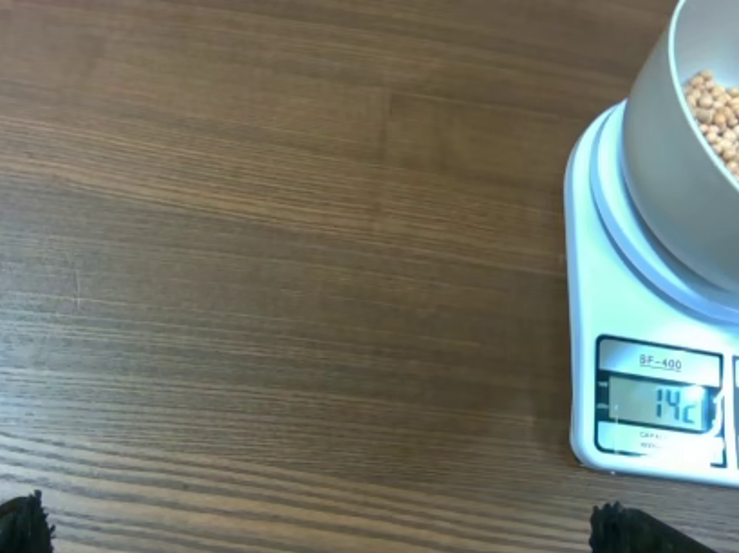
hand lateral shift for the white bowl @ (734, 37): right 20.5 cm
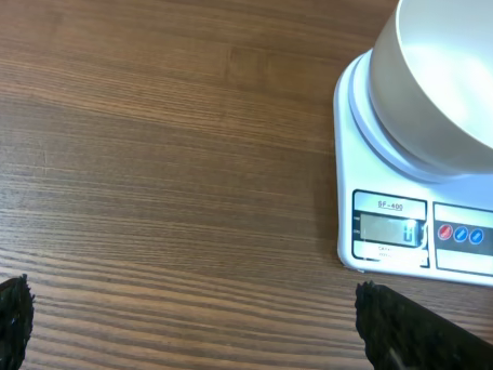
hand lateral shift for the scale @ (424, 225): right 18.1 cm
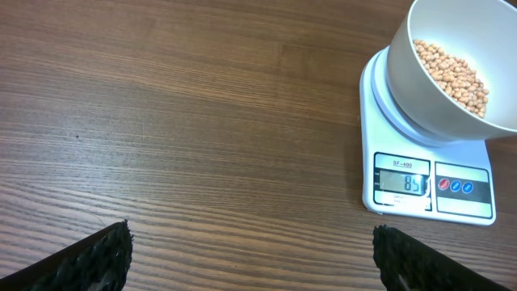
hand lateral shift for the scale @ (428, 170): right 18.5 cm
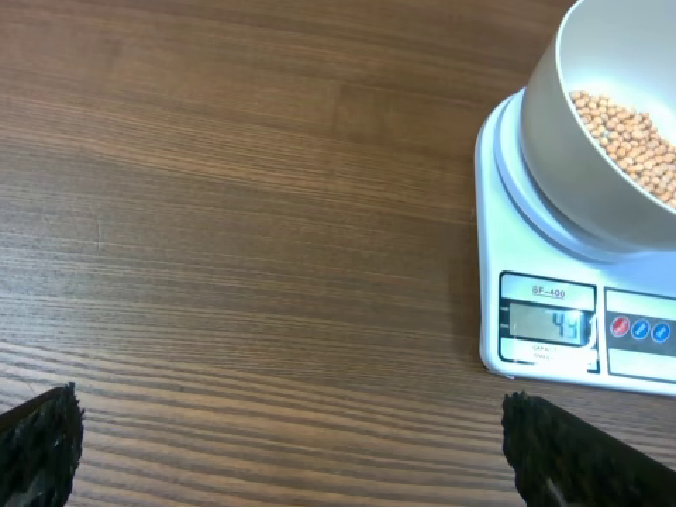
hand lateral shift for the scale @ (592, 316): right 18.1 cm
